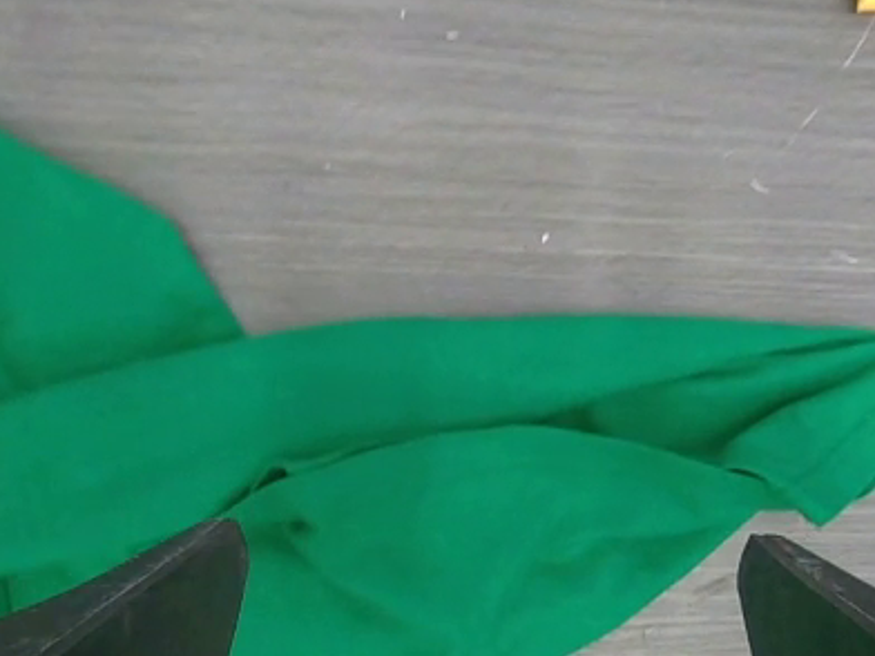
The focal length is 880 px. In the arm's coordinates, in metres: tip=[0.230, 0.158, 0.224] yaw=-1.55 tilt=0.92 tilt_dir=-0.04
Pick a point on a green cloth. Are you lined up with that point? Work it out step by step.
Green cloth: at (32, 393)
Spot straight below the gripper: (459, 515)
Error right in the picture ≈ -0.148 m
Error up in the picture ≈ 0.042 m
Picture right, in the arm's axes = (cos(yaw), sin(yaw)) = (cos(-1.55), sin(-1.55)) = (0.021, -1.000)
Picture up, in the arm's axes = (-sin(yaw), cos(yaw)) = (1.000, 0.021)
Move = error right × picture right + error up × picture up = -0.148 × (0.021, -1.000) + 0.042 × (1.000, 0.021) = (0.039, 0.149) m
Target = tip + move = (0.230, 0.158) + (0.039, 0.149) = (0.269, 0.307) m
Distance to move = √(0.039² + 0.149²) = 0.154 m
Lined up (within 0.02 m)? 0.154 ≥ 0.02, so no
